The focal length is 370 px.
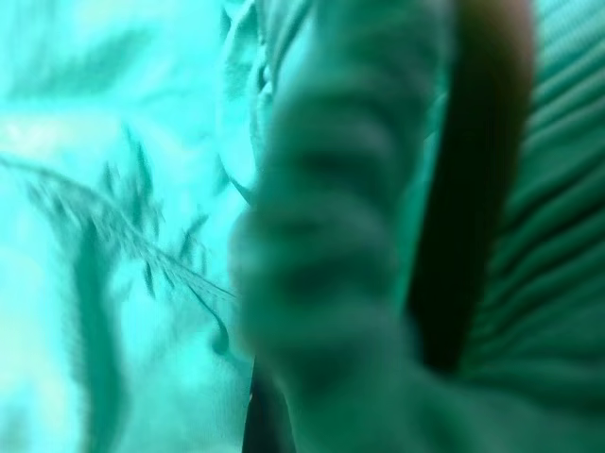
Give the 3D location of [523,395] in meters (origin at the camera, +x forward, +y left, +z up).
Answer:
(0.065, -0.040, -0.030)

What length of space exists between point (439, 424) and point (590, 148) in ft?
0.249

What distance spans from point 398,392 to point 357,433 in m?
0.017

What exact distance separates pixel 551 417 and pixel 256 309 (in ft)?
0.190

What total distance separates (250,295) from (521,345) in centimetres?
5.7

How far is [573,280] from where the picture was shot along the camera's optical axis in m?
0.078

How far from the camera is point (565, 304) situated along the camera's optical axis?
75 millimetres

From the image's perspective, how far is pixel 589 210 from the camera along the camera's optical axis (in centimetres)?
8.5

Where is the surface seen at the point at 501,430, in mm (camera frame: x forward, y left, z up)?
(63, -34, -35)

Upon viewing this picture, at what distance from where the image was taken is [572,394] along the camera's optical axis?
6.5 centimetres

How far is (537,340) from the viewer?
0.073m

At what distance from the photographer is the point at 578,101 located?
0.097 meters

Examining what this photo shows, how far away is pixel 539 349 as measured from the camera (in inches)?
2.81

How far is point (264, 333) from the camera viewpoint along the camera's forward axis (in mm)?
80

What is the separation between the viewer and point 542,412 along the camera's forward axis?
6.1cm

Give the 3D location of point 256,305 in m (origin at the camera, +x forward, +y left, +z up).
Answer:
(0.086, 0.010, -0.018)

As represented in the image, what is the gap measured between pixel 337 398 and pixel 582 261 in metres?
0.060

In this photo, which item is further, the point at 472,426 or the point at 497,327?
the point at 497,327
